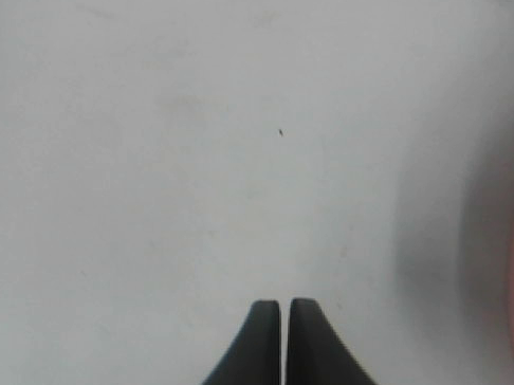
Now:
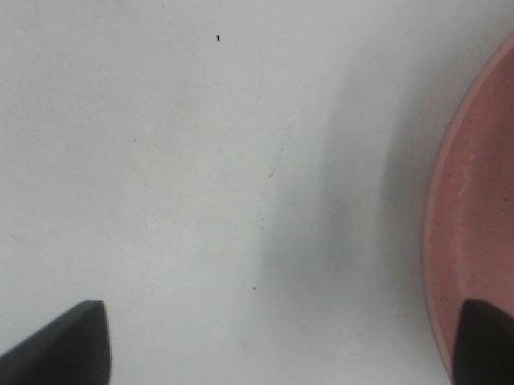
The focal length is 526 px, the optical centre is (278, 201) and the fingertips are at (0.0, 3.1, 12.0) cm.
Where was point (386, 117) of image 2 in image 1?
[454, 188]
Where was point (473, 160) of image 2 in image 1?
out of view
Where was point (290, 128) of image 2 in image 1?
[358, 207]
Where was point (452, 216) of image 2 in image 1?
out of view
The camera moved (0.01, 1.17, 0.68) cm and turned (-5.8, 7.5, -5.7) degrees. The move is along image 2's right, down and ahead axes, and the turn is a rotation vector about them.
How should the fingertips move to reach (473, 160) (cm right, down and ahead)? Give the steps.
In image 1: out of view, so can't triangulate
Depth by eye: about 20.3 cm
Right of the camera = (x - centre x) * depth / focal length = (473 - 278) * 20.3 / 526 = 7.5 cm
Down from the camera = (y - centre y) * depth / focal length = (160 - 201) * 20.3 / 526 = -1.6 cm
Offset = (right, down, depth) - fingertips = (7.5, -1.6, 20.3) - (0.0, 3.1, 12.0) = (7.5, -4.7, 8.3) cm
Between the fingers? no
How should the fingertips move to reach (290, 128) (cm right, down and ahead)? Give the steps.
In image 1: (358, 207)
Lens distortion: small
Corrected for the turn = (358, 207) rotated by (5.8, -7.5, 5.7) degrees = (290, 158)
Shift in y = 158 - 128 = 30 px
Pixels from centre = 158 - 201 = -43 px
Depth = (focal length * move down - pixels from centre * move ahead) / shift = (526 * 1.17 - (-43) * 0.68) / 30 = (615.42 - (-29.24)) / 30 = 644.66 / 30 = 21.5 cm
Right of the camera = (x - centre x) * depth / focal length = (290 - 278) * 21.5 / 526 = 0.5 cm
Down from the camera = (y - centre y) * depth / focal length = (128 - 201) * 21.5 / 526 = -3.0 cm
Offset = (right, down, depth) - fingertips = (0.5, -3.0, 21.5) - (0.0, 3.1, 12.0) = (0.5, -6.1, 9.5) cm
Between the fingers? no
